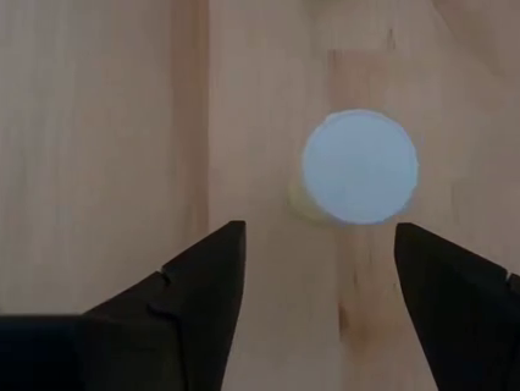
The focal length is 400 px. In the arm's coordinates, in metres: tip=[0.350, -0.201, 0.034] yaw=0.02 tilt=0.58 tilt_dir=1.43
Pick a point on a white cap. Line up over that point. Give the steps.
White cap: pixel (361, 166)
Where the gripper would land: (308, 250)
Gap right in the image ≈ 0.002 m
Gap up in the image ≈ 0.016 m
Image right, in the arm's axes = (cos(yaw), sin(yaw)) = (cos(0.02), sin(0.02)) = (1.000, 0.020)
Image up, in the arm's axes = (-sin(yaw), cos(yaw)) = (-0.020, 1.000)
Move = gap right × image right + gap up × image up = 0.002 × (1.000, 0.020) + 0.016 × (-0.020, 1.000) = (0.002, 0.016) m
Target = tip + move = (0.350, -0.201) + (0.002, 0.016) = (0.352, -0.185) m
Distance to move = √(0.002² + 0.016²) = 0.016 m
Lined up to begin with (within 0.02 m)? 0.016 < 0.02, so yes
